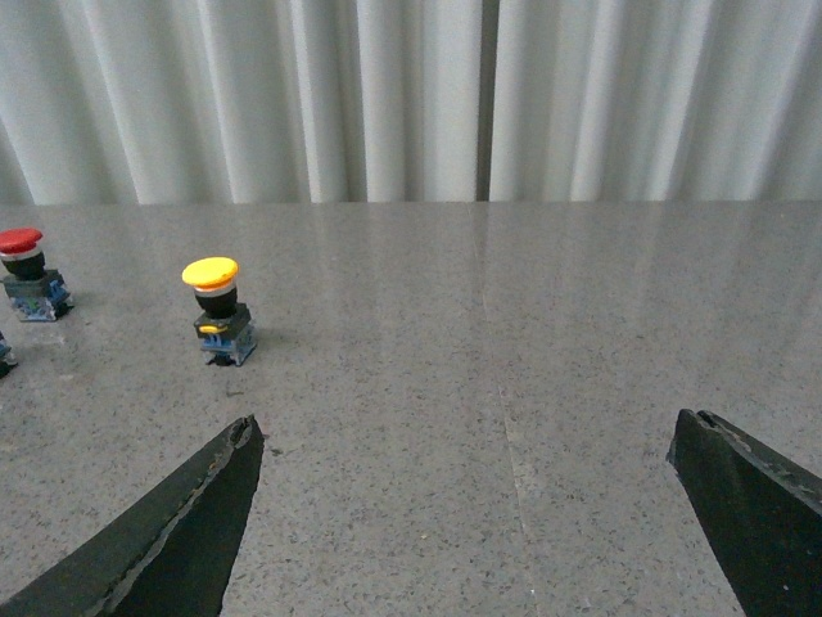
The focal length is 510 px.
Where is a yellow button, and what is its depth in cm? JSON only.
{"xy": [212, 273], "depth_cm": 35.7}
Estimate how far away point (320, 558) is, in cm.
25.0
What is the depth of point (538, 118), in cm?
70.5
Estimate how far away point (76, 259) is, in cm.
56.8
